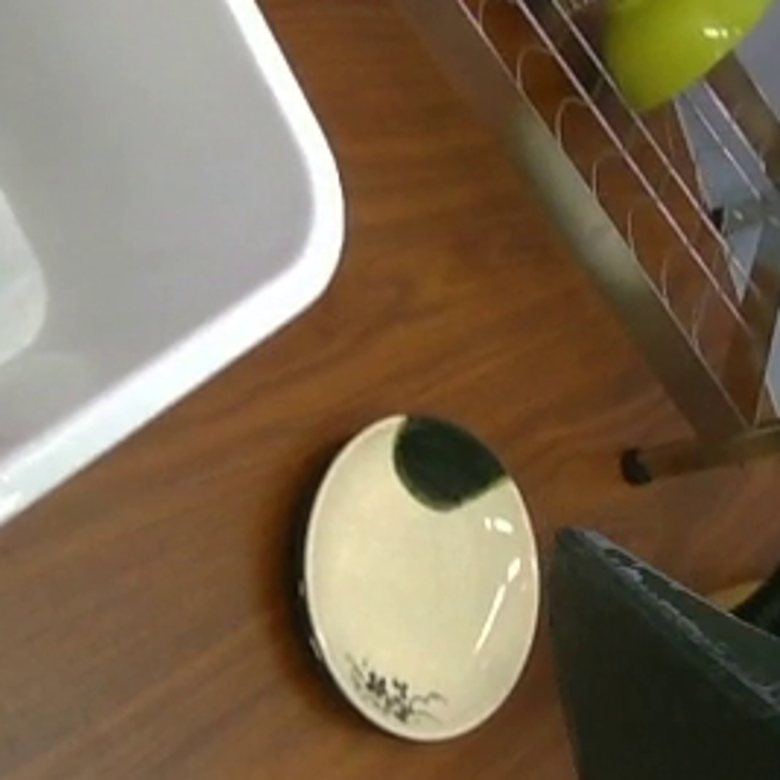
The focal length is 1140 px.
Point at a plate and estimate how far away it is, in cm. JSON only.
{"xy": [422, 574], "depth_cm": 55.3}
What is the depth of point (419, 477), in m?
0.558
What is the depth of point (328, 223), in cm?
34.2
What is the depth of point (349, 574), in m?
0.529
